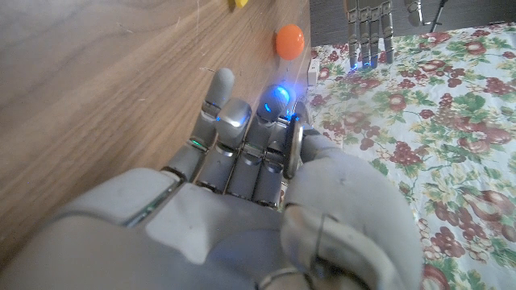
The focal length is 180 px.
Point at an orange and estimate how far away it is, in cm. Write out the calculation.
Pixel: (289, 37)
Edge pixels: (276, 42), (304, 42)
Apparent span = 304 - 276 = 28 px
Physical span ≈ 7.0 cm
Distance = focal length · physical span / apparent span = 180 · 7.0 / 28 = 45.0 cm
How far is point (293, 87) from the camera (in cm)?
68.8
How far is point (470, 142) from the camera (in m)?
0.544
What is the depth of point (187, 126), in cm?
21.6
